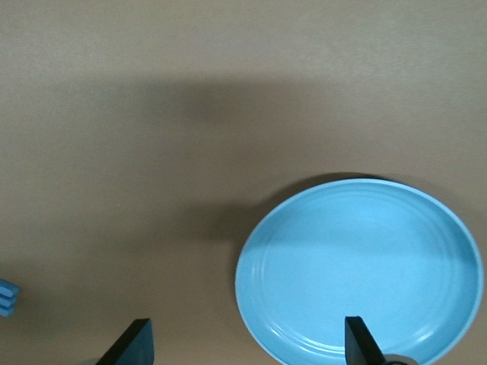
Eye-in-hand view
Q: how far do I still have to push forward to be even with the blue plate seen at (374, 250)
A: 11 cm ahead.
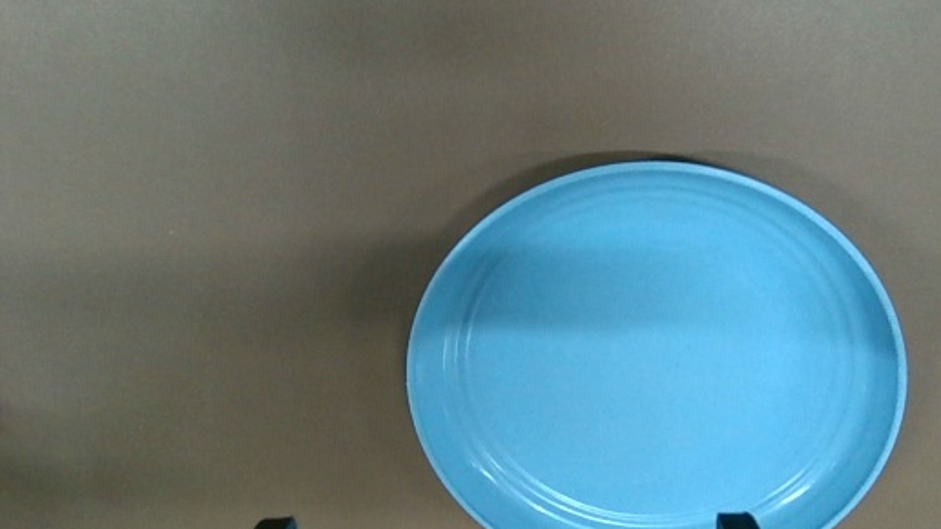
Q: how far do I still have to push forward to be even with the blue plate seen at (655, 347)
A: 13 cm ahead.
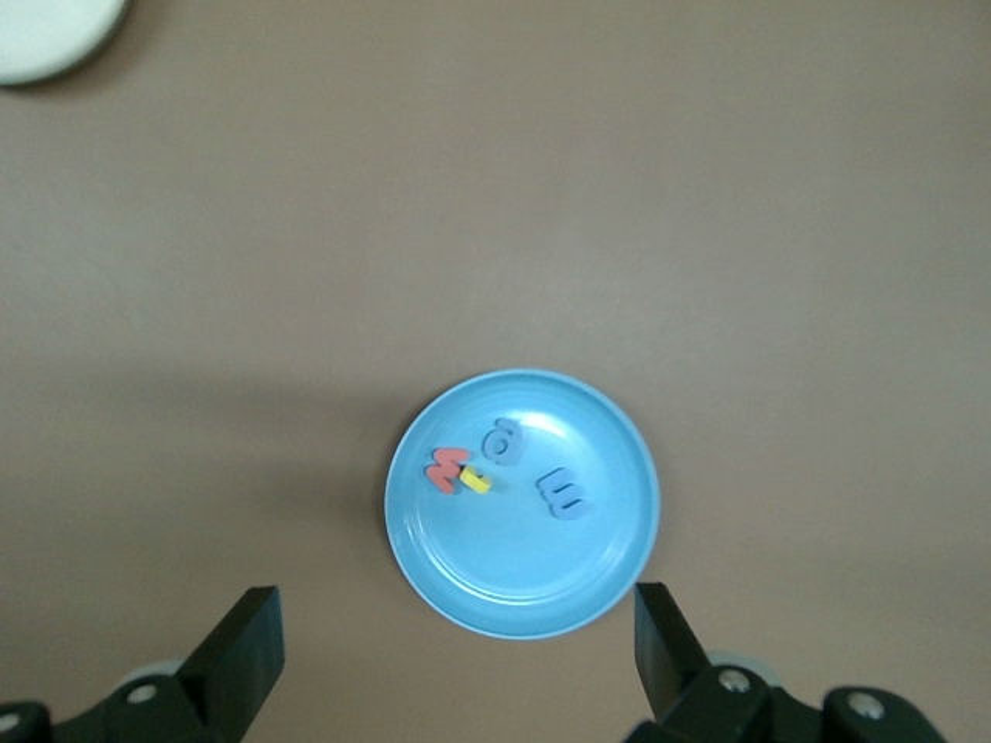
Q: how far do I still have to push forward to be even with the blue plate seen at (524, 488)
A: 28 cm ahead.
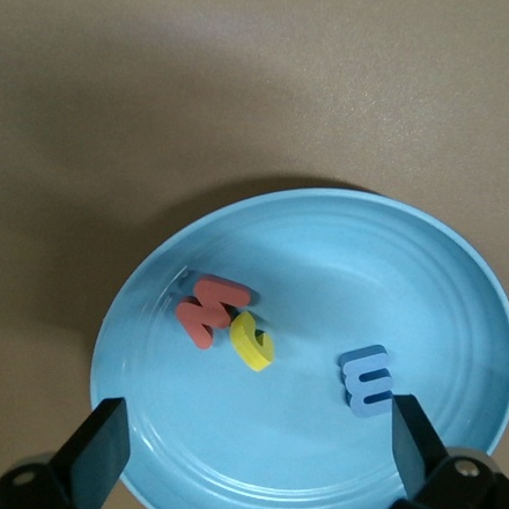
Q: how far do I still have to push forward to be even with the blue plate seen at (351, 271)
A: 5 cm ahead.
